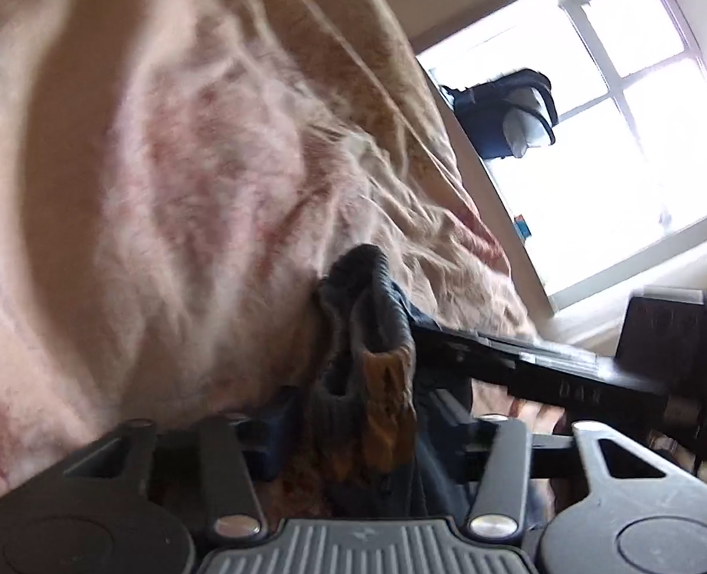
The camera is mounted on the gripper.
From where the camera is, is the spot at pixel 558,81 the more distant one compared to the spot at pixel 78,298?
Yes
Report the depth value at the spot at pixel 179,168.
The spot at pixel 179,168 sits 13.1 centimetres from the camera.
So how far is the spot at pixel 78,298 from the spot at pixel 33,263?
Going straight from the spot at pixel 78,298 to the spot at pixel 33,263 covers 1.4 centimetres.
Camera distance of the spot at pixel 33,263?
The spot at pixel 33,263 is at a depth of 7.8 centimetres.
